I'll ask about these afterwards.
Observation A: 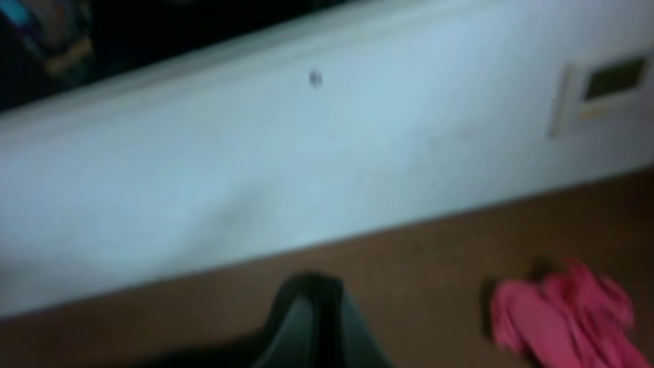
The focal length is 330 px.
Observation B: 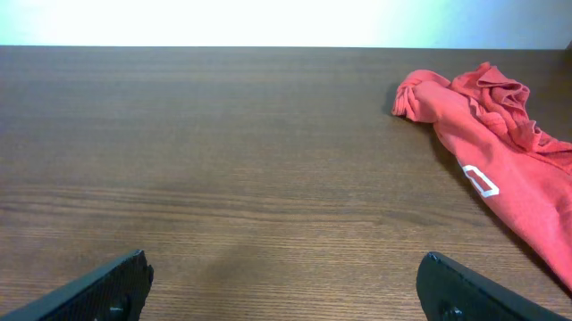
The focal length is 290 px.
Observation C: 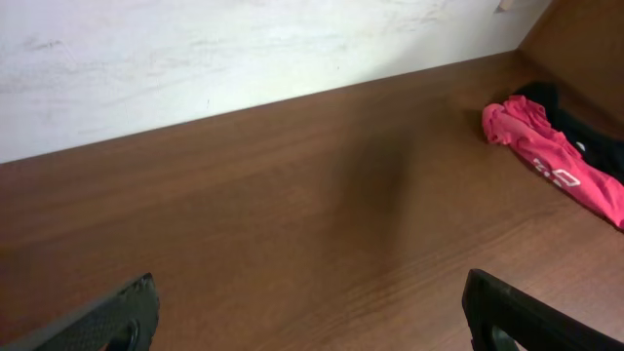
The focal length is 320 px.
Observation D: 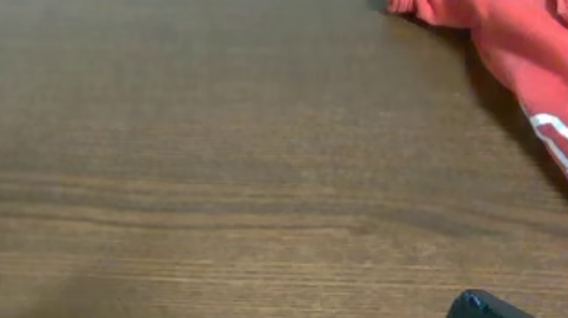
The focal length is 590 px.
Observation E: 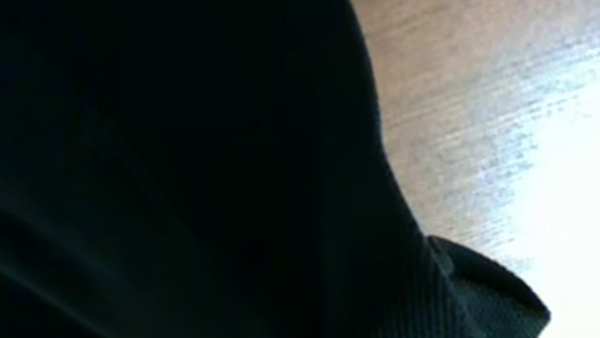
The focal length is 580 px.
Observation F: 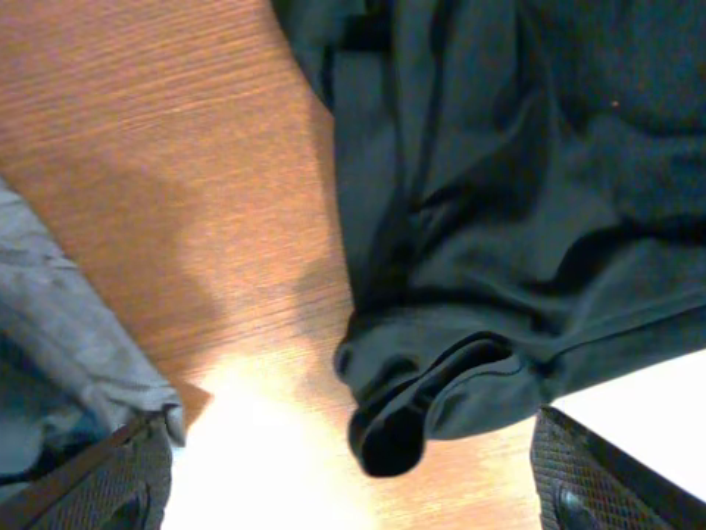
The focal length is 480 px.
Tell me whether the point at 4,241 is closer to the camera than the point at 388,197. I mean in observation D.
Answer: yes
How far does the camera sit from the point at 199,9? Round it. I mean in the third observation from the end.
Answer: about 39 centimeters
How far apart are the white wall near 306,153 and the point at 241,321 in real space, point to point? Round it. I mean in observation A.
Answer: about 31 centimeters
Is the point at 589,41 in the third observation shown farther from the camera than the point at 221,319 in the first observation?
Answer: yes
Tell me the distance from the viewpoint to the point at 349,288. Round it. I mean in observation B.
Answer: about 23 centimeters
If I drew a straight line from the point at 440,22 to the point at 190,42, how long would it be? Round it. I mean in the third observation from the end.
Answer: about 16 centimeters
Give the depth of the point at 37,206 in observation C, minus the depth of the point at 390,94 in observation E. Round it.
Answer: 21 centimeters
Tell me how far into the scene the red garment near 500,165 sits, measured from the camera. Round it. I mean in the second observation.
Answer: about 28 centimeters
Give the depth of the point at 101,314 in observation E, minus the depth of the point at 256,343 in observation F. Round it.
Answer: -14 centimeters
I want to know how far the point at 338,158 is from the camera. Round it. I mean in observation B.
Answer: about 34 centimeters
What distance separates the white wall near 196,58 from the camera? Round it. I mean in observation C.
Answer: about 48 centimeters
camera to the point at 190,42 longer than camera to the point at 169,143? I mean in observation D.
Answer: yes
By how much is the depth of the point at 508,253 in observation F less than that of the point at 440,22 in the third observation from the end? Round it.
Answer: 10 centimeters
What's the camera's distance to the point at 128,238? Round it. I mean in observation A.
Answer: about 61 centimeters
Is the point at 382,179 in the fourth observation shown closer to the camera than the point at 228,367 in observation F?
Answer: yes
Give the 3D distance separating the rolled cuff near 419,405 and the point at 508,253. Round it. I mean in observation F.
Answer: about 12 centimeters
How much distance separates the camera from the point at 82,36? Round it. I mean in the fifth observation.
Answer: about 20 centimeters
